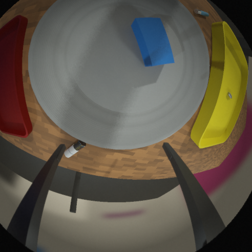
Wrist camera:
**Question:** From the wrist camera's point of view, how high or low is the block seen at (152, 41) relative to the gripper's aim?
[A] down 9.7 cm [B] up 9.7 cm
**Answer:** [B] up 9.7 cm

**Question:** How far to go forward till I'm level with the block seen at (152, 41)?
[A] 3.9 cm [B] 9.6 cm [C] 6.1 cm
**Answer:** [A] 3.9 cm

**Question:** Is the block seen at (152, 41) on the gripper's right or left side?
[A] right [B] left
**Answer:** [A] right

